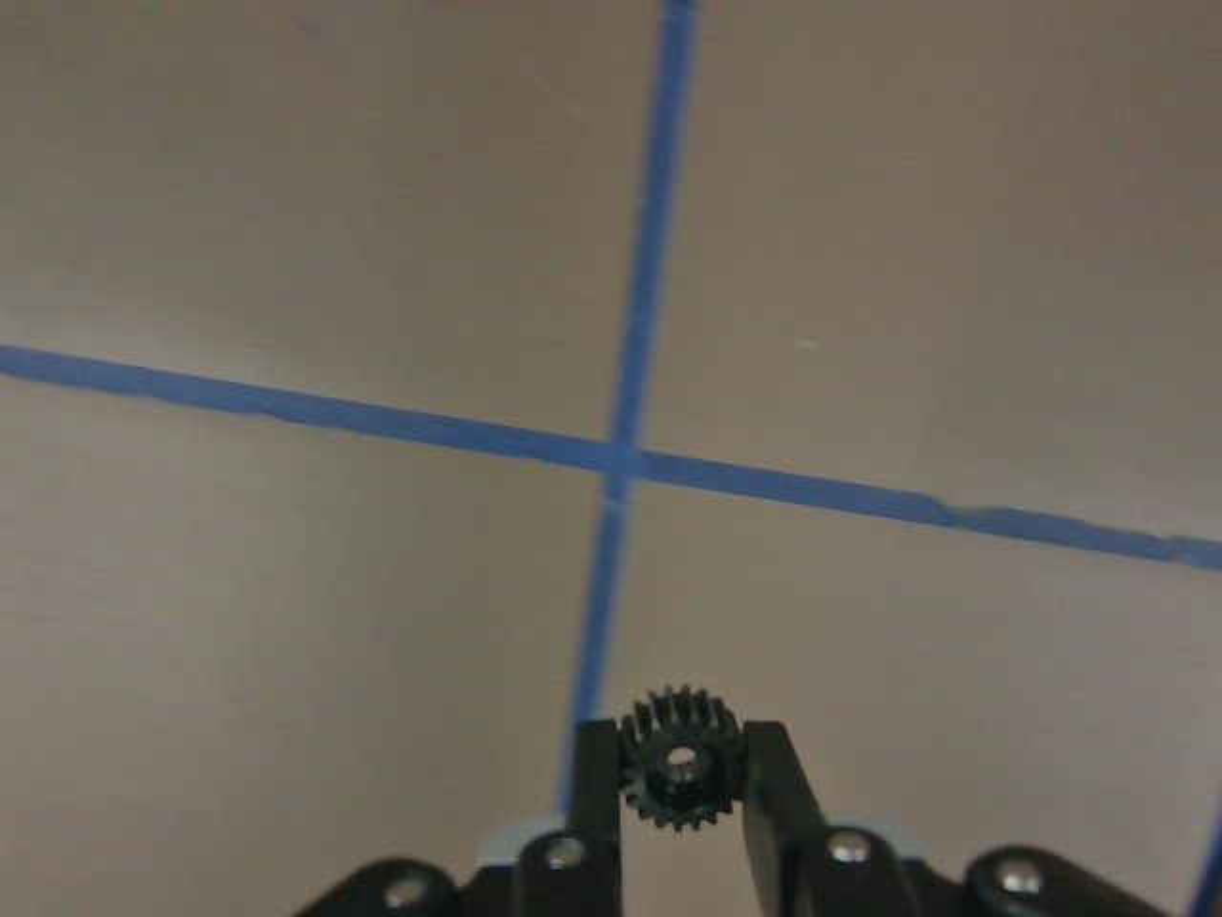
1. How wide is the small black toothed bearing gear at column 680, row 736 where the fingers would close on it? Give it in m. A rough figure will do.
Best guess: 0.02 m.
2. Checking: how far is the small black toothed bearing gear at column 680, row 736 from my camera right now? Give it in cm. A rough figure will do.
Maybe 15 cm.
